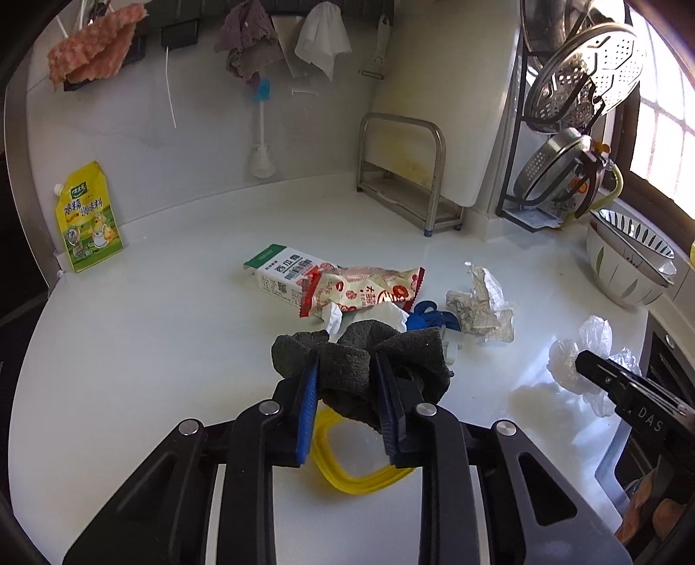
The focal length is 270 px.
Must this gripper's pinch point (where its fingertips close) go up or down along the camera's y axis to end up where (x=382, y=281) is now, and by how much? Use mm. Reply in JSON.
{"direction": "up", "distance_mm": 43}

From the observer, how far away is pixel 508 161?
12.33 inches

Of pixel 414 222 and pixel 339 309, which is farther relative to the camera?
pixel 414 222

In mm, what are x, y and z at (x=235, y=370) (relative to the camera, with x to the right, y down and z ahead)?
(-93, 66, 200)

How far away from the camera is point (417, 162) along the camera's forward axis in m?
0.358

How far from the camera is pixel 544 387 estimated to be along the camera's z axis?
0.186 meters

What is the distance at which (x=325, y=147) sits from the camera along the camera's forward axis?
452 mm

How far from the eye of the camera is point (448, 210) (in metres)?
0.399

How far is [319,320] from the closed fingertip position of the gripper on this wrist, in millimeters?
121

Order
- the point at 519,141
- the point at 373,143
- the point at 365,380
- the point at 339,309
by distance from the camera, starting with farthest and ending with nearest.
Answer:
the point at 373,143
the point at 519,141
the point at 339,309
the point at 365,380

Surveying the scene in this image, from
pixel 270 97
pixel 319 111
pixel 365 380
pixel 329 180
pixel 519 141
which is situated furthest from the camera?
pixel 329 180

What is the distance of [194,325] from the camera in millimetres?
235

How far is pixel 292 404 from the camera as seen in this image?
0.269 feet

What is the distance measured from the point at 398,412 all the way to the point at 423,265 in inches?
10.63

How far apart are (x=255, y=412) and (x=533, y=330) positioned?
0.289m

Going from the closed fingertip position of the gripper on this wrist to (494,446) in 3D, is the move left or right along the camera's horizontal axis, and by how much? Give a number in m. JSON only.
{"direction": "right", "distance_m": 0.042}

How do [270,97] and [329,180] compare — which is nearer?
[270,97]

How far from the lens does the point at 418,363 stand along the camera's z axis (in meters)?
0.112

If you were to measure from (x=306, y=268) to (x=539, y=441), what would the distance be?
0.889ft

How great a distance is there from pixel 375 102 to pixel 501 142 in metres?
0.250

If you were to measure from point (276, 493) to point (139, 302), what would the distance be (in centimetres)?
27.0

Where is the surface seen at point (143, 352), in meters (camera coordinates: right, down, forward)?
(-0.201, 0.061, 0.201)

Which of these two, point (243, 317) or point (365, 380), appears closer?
point (365, 380)

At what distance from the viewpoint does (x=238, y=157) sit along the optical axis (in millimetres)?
394

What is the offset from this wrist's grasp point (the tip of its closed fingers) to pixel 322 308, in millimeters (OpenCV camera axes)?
(-19, -21, 76)

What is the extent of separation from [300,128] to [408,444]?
48.8cm

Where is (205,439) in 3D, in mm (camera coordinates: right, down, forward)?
(-44, 46, 64)
